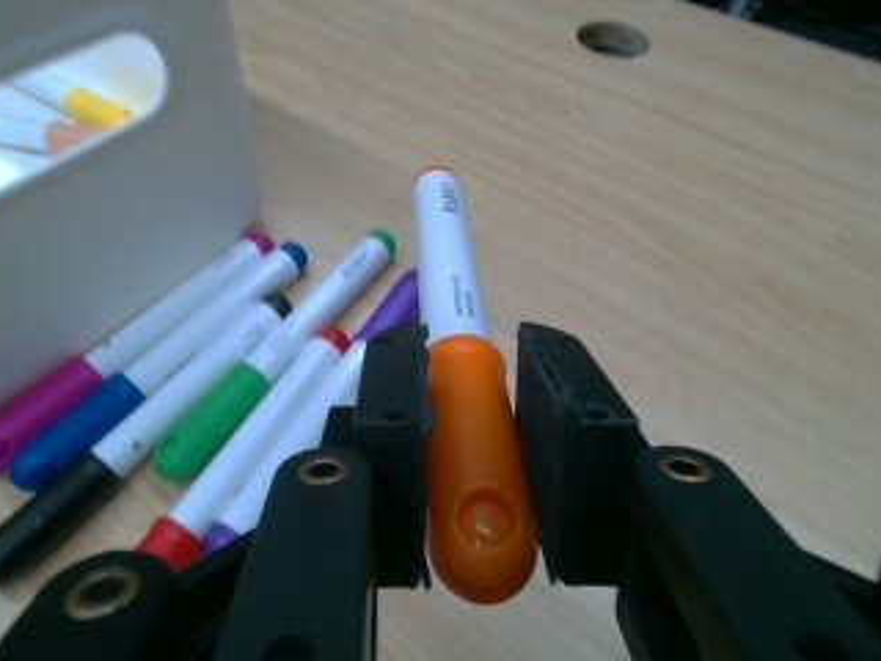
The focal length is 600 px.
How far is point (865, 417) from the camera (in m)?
0.23
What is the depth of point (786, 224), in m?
0.29
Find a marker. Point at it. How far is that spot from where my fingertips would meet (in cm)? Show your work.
Where the fingertips would meet: at (467, 365), depth ~ 11.2 cm
Marker: at (196, 436), depth ~ 20.1 cm
Ahead = object depth - fingertip depth = 20.1 - 11.2 = 8.9 cm
Right of the fingertips ~ -8.4 cm
Down from the fingertips ~ 2.9 cm
Total distance = sqrt(ahead**2 + right**2 + down**2) = sqrt(8.9**2 + (-8.4)**2 + 2.9**2) = 12.6 cm
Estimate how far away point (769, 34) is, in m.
0.41
